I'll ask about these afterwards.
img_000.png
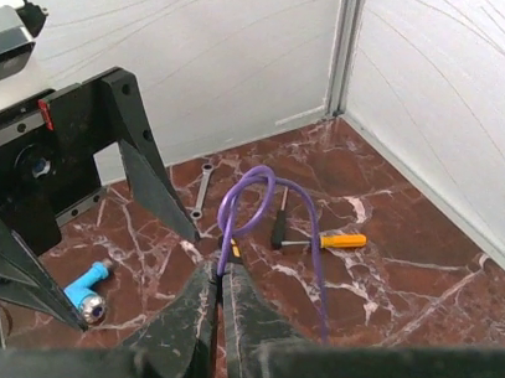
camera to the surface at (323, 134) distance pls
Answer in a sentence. By my estimate, the surface at (323, 134) is 96.6 centimetres from the camera.
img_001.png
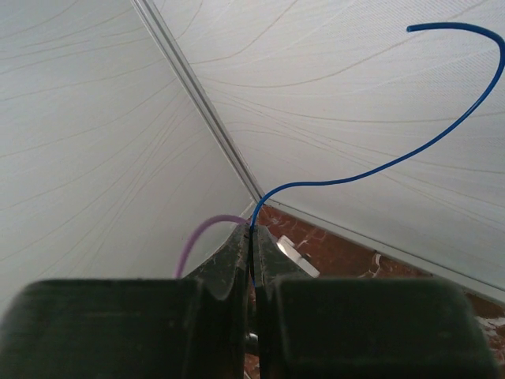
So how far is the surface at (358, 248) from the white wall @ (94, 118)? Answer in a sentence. A straight line from the surface at (358, 248) to the white wall @ (94, 118) would be 65.6 centimetres long.
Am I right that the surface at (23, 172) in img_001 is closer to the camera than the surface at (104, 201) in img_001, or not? Yes.
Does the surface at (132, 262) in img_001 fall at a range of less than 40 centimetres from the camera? No.
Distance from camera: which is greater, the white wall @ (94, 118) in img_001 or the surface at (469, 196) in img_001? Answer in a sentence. Between the surface at (469, 196) in img_001 and the white wall @ (94, 118) in img_001, the one that lies farther from the camera is the white wall @ (94, 118) in img_001.
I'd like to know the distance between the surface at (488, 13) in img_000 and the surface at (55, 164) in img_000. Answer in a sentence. distance from the surface at (488, 13) in img_000 to the surface at (55, 164) in img_000 is roughly 60.5 centimetres
